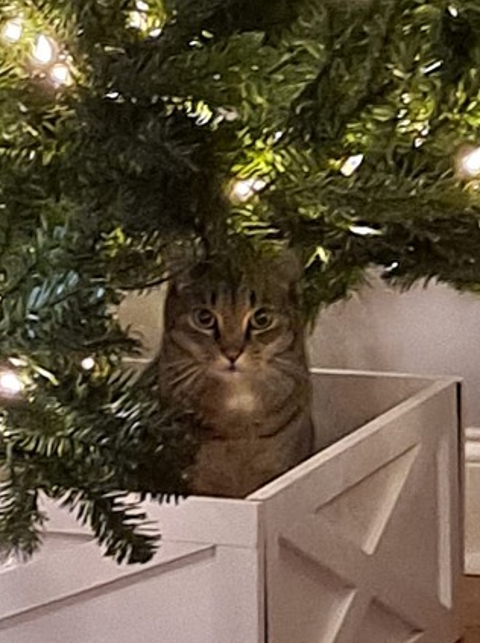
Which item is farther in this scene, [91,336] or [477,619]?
[477,619]

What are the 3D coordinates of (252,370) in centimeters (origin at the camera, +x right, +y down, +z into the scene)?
(1, 5, 233)

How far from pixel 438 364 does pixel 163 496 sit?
122cm

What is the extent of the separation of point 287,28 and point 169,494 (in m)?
0.45

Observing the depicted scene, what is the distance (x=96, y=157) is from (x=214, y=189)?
0.40ft

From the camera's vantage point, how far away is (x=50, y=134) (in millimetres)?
2021

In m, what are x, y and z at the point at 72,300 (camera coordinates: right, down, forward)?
(-0.14, -0.02, 1.82)

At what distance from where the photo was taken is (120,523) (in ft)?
6.30

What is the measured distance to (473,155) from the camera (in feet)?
6.42

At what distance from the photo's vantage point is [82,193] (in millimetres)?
1923

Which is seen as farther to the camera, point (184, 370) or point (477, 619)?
point (477, 619)

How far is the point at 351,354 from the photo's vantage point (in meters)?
3.14

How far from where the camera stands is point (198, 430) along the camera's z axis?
7.48ft

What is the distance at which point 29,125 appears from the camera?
2019 millimetres

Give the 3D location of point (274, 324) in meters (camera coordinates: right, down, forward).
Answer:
(0.04, 0.00, 2.34)

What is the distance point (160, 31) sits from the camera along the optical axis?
1.97 m

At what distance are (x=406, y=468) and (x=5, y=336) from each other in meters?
0.83

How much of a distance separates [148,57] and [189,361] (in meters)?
0.49

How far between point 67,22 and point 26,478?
0.42 meters

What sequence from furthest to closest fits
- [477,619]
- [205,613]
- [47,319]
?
[477,619], [205,613], [47,319]

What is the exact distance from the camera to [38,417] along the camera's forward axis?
1909 millimetres

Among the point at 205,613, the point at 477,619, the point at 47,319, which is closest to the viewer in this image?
the point at 47,319

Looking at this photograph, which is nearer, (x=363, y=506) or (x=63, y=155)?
(x=63, y=155)
